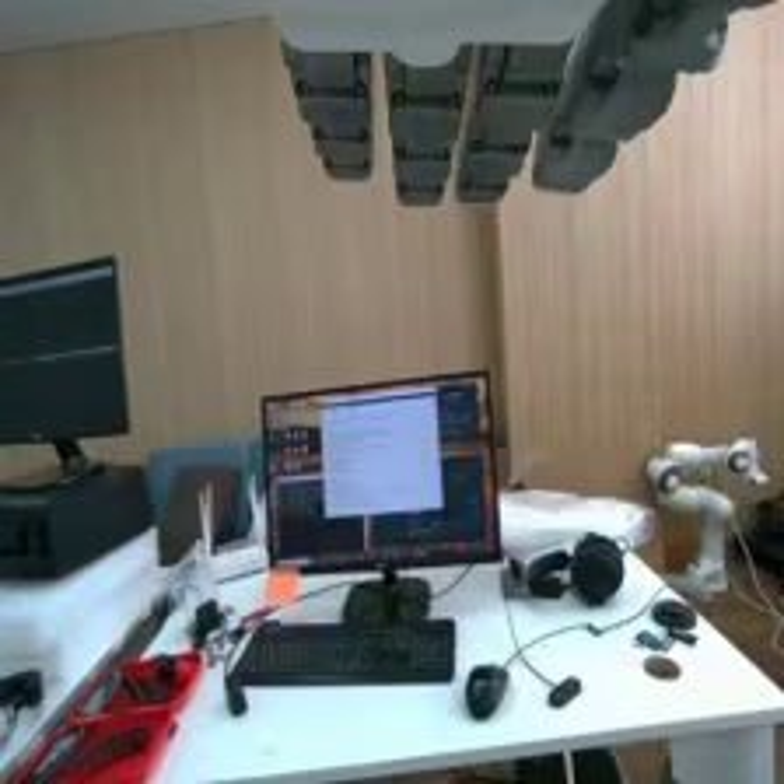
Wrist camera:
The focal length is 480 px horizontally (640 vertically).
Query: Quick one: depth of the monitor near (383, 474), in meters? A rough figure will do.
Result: 1.10 m.
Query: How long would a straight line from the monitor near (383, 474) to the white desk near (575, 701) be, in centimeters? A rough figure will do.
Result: 51 cm.
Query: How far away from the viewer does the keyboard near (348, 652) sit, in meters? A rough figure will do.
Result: 0.95 m.
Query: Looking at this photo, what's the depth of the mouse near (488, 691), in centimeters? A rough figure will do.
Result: 79 cm.
